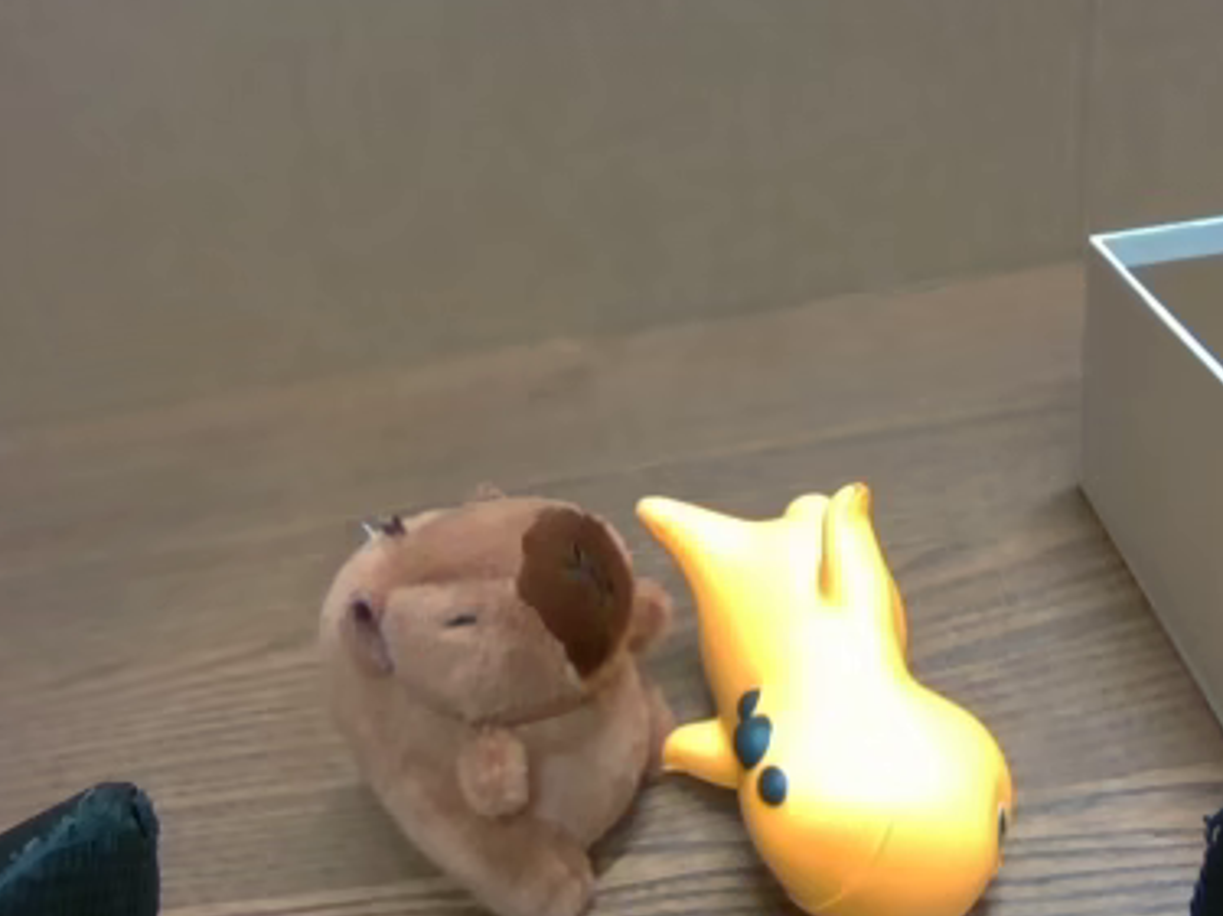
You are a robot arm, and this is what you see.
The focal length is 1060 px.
<question>How wide should I open the fingers to get around the brown plush animal?
Options: 100 millimeters | 476 millimeters | 218 millimeters</question>
<answer>100 millimeters</answer>
<question>For this image, determine the depth of the yellow toy.
Options: 127 millimeters | 67 millimeters | 238 millimeters | 36 millimeters</question>
<answer>238 millimeters</answer>
<question>Tell me the distance from the viewpoint to the brown plush animal.
Options: 972 millimeters | 488 millimeters | 245 millimeters</question>
<answer>245 millimeters</answer>
